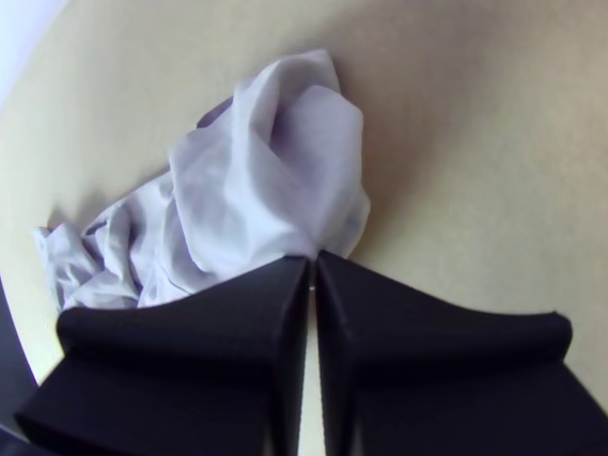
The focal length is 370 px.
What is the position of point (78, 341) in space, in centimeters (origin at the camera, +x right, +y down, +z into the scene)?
(-2.9, 1.6, 4.0)

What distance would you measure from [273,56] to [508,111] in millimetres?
160

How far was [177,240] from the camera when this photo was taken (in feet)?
0.749

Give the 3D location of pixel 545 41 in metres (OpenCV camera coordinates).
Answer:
(0.139, -0.100, 0.155)

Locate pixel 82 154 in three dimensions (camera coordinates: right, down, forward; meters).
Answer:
(-0.259, -0.075, 0.368)

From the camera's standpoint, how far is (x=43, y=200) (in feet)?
1.452

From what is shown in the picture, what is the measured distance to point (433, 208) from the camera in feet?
0.678

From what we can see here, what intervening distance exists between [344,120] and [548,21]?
140mm

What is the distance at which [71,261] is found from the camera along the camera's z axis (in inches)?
13.24

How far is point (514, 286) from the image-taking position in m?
0.191

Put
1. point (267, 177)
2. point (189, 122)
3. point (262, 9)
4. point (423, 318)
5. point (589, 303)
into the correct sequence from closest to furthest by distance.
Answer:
1. point (423, 318)
2. point (267, 177)
3. point (589, 303)
4. point (262, 9)
5. point (189, 122)

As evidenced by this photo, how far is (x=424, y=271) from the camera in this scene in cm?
21.5

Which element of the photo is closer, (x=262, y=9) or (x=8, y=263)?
(x=262, y=9)

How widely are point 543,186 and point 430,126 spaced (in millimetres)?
76

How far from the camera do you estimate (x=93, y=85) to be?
13.53 inches

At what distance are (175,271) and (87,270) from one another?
0.174 m

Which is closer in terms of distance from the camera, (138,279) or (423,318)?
(423,318)

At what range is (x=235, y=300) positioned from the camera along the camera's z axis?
0.065 meters

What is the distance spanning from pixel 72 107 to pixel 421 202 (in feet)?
1.356

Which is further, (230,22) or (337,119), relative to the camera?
(230,22)

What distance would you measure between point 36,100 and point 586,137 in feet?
2.119

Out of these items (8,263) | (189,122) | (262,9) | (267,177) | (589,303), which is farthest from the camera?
(8,263)

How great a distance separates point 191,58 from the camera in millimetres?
269
